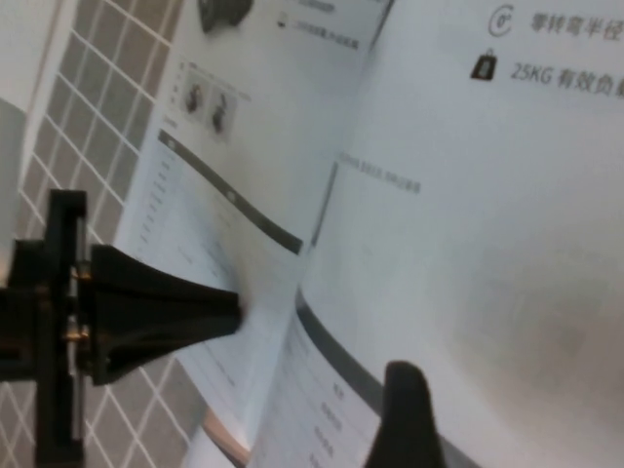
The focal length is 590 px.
**Give me the depth of the page at x=487, y=194. Measure in cm. Number only.**
21.3

**Please tell me the depth of the surface at x=524, y=129 as seen from the camera. Measure in cm. Number only.**
20.6

**What's the depth to the surface at x=569, y=224? Measure in cm. Number only.**
19.3

**What's the camera depth reading for the surface at x=295, y=63? Measure in cm. Number only.**
29.2

**Say the depth of the surface at x=357, y=264. Measure in cm. Number only.**
25.1

**The surface at x=452, y=364 and the surface at x=356, y=260: which is further from the camera?**
surface at x=356, y=260

**The surface at x=441, y=295 is how far from the camera? Measure in cm. Number only.**
22.1

